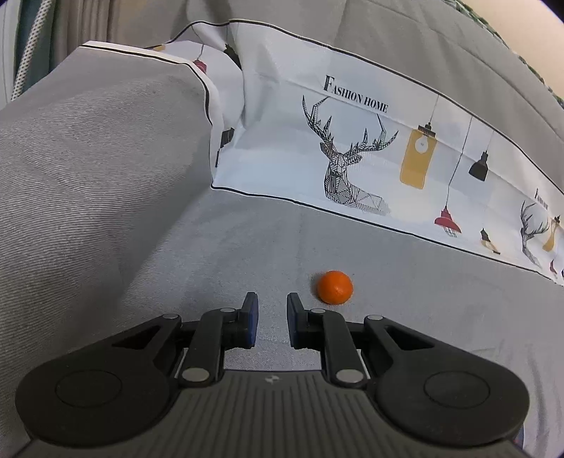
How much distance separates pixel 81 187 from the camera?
11.3 cm

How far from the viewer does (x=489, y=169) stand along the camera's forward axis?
0.429m

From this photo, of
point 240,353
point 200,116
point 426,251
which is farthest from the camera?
point 426,251

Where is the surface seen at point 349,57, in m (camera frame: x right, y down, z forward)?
(0.131, -0.310, 0.367)

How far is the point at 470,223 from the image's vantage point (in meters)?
0.471

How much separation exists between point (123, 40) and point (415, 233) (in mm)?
682

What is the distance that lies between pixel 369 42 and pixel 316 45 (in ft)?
0.330

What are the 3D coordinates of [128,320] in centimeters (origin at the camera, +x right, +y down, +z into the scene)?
(-12.6, 7.4, 19.3)

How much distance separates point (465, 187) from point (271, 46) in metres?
0.484

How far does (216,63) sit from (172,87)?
0.476 ft

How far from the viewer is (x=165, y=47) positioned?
316 millimetres

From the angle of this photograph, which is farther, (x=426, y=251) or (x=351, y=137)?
(x=351, y=137)

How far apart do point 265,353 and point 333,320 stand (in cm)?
15.1

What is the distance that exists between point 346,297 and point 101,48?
1.324ft

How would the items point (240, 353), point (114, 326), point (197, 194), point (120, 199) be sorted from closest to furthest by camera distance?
point (120, 199) → point (114, 326) → point (240, 353) → point (197, 194)

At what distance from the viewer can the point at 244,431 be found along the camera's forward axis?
4.2 centimetres

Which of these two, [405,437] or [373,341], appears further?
[373,341]

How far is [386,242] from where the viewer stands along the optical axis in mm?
374

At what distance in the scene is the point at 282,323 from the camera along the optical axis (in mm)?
249

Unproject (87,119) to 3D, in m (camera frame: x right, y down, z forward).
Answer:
(-0.121, -0.074, 0.125)

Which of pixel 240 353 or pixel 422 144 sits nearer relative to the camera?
pixel 240 353

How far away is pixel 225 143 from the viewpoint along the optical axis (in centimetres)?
38.2

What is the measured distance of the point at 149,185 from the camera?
17.5 centimetres
